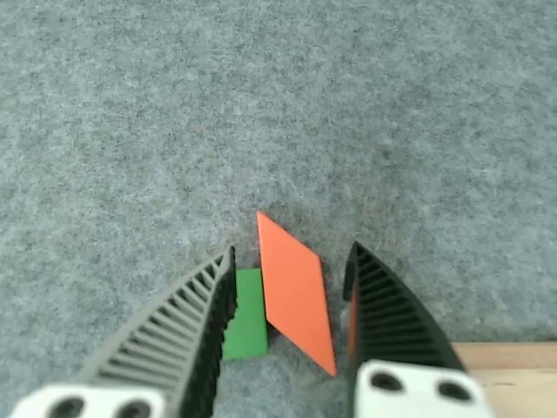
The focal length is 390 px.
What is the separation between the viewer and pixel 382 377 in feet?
0.252

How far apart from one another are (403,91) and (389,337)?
153mm

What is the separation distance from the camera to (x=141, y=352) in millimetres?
82

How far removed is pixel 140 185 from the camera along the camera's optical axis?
18.5 cm

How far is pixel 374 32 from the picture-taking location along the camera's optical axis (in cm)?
21.5

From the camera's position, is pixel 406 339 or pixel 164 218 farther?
pixel 164 218

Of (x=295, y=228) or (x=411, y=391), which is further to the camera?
(x=295, y=228)

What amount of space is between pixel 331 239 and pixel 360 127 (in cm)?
6.0

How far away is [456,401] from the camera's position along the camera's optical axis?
2.82 inches

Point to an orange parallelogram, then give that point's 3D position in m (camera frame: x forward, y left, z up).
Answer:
(296, 292), at (0.163, -0.008, -0.034)

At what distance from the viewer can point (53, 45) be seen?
0.670ft

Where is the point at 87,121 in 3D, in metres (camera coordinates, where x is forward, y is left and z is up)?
(0.193, 0.093, 0.043)

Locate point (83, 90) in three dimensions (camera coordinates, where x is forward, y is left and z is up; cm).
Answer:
(19.8, 9.7, 6.0)

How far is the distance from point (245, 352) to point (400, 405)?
0.096m

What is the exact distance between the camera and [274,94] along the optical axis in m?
0.202

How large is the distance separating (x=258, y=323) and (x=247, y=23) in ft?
0.511

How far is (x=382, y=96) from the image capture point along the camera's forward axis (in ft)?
0.670

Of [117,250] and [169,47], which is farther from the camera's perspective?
[169,47]
